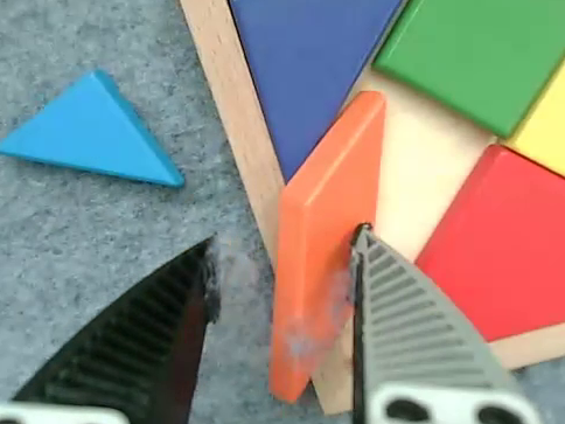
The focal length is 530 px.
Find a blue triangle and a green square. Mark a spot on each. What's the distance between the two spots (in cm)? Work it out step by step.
Blue triangle: at (88, 129), depth ≈ 12.7 cm
Green square: at (489, 22), depth ≈ 11.6 cm
Gap across the image ≈ 9.4 cm
Depth gap = 12.7 - 11.6 = 1.1 cm
Total distance = √(gap across the image² + depth gap²) = √(9.4² + 1.1²) = 9.5 cm
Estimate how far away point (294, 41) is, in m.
0.120
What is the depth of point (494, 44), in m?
0.117
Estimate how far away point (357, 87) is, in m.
0.129
